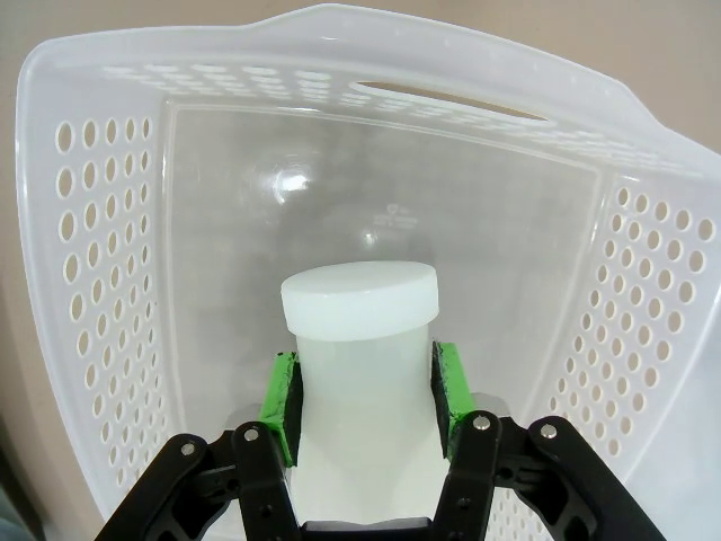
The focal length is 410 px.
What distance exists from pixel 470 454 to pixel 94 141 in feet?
0.426

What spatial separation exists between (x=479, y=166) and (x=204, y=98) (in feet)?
0.357

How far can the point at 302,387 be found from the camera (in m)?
0.138

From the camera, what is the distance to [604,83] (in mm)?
75

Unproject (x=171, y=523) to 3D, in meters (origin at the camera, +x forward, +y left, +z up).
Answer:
(0.077, 0.045, -0.057)

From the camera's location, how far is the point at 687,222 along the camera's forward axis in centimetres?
11.4

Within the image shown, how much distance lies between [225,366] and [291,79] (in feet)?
0.431

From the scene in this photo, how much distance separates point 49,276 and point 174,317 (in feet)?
0.273

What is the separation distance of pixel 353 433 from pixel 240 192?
0.317ft

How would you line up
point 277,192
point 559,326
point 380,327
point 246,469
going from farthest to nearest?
point 559,326
point 277,192
point 380,327
point 246,469

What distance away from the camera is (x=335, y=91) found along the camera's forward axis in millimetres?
108

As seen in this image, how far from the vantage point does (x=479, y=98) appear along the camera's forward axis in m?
0.086

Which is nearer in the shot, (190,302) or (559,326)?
(190,302)

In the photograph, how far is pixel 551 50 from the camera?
0.137 metres

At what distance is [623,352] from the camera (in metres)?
0.146

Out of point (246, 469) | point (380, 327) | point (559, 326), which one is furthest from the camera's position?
point (559, 326)

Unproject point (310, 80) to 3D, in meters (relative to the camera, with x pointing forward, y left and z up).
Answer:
(0.092, 0.013, 0.049)

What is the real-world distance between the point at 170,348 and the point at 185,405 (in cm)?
3.4

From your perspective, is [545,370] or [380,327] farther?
[545,370]

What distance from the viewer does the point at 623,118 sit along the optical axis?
0.269ft

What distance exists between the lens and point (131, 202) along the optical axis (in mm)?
126

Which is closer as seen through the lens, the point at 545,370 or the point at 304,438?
the point at 304,438

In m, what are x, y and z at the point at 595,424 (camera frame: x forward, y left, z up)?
(0.155, -0.105, -0.065)
